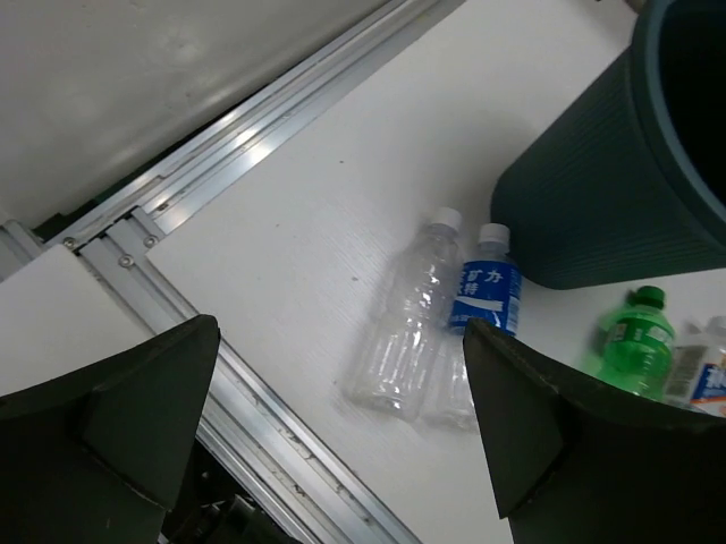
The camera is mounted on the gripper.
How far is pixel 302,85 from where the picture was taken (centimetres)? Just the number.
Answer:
49.6
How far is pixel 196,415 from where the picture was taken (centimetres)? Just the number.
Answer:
13.3
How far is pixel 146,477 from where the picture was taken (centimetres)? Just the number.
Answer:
10.2
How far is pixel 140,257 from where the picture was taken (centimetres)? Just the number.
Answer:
42.1
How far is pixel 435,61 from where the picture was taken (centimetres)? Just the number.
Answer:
52.9
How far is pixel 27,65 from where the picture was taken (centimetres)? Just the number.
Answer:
28.7
